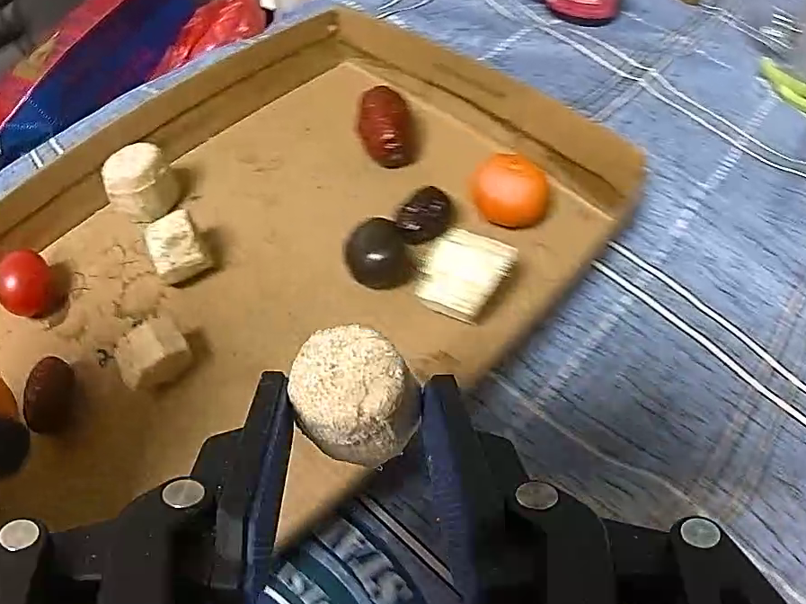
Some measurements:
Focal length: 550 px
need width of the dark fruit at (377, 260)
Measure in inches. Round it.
1
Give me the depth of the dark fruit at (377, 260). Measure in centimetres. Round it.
21
